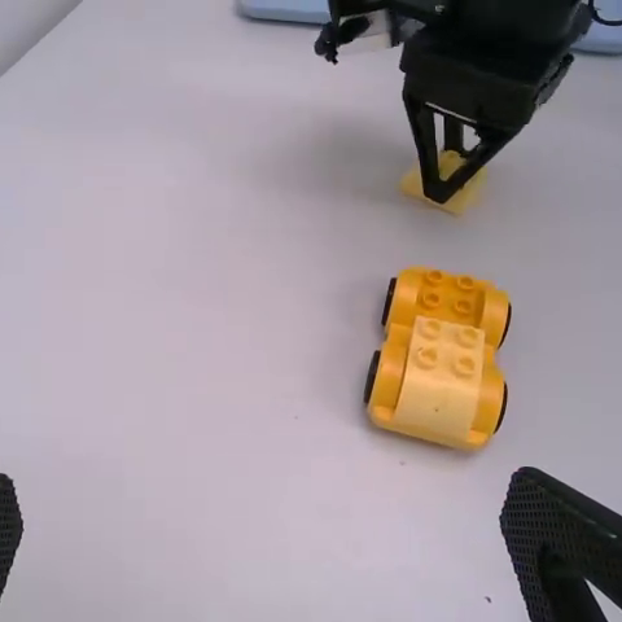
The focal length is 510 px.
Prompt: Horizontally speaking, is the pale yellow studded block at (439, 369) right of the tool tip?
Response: Yes.

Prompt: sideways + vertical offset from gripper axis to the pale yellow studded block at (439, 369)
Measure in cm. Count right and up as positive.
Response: 7.8, -4.5

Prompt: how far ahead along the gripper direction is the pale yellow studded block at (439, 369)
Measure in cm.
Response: 11.7

